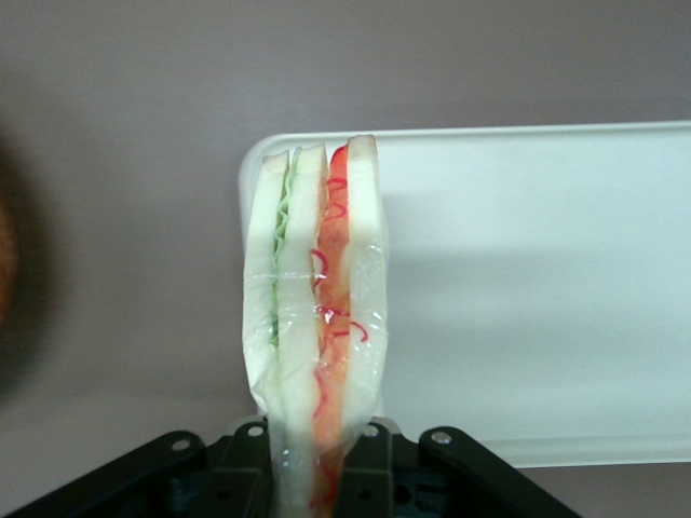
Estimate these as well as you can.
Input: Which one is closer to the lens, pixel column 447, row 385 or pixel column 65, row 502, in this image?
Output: Pixel column 65, row 502.
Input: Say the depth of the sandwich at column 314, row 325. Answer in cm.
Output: 13.5 cm.
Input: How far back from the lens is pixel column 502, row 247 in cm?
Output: 31.3 cm.
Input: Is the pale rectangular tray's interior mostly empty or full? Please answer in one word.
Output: Empty
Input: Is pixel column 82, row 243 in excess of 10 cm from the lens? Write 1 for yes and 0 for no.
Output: 1
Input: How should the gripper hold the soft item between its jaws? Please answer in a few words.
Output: Gently, to avoid crushing it
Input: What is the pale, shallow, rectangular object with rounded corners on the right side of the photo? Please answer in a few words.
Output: A white tray
